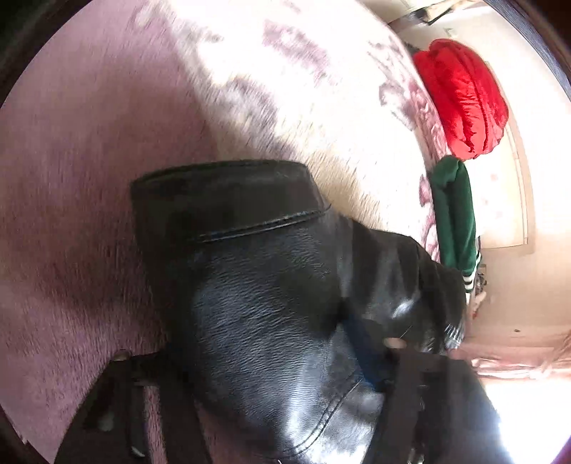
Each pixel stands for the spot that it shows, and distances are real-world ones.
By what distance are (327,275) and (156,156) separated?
0.401 feet

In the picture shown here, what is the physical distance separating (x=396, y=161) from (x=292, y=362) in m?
0.309

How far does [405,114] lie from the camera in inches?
13.49

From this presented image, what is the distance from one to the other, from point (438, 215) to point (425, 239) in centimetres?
9.2

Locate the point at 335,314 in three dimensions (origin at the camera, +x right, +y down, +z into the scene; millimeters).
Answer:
(27, 39, 106)

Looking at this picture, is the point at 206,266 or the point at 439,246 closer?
the point at 206,266

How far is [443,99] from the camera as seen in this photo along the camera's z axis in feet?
1.791

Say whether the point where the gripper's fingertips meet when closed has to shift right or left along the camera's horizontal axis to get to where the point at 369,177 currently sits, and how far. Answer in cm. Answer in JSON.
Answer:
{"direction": "right", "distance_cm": 10.0}

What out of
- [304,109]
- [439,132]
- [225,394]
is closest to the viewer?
[225,394]

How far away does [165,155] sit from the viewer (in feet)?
0.373

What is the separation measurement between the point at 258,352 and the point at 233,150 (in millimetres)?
127

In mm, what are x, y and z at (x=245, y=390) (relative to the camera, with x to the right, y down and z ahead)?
(-17, 64, 75)

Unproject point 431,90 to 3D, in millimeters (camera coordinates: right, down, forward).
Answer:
(589, -593, 568)

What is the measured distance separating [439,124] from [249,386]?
36.21 inches

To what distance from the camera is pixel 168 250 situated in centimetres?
8.1

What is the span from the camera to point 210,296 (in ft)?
0.263

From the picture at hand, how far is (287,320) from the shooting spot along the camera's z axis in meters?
0.091

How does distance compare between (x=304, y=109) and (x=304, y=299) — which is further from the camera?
(x=304, y=109)

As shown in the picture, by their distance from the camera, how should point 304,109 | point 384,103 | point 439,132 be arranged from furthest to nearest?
point 439,132, point 384,103, point 304,109

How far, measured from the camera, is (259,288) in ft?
0.291

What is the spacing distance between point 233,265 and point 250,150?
3.87 inches

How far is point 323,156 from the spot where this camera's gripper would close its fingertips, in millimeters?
132

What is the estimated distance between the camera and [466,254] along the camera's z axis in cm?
34.6

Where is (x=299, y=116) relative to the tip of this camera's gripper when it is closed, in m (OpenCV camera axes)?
(0.015, -0.147, 0.048)

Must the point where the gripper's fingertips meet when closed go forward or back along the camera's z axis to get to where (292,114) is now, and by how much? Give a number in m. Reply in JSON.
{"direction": "forward", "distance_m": 0.043}

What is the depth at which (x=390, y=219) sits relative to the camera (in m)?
0.257
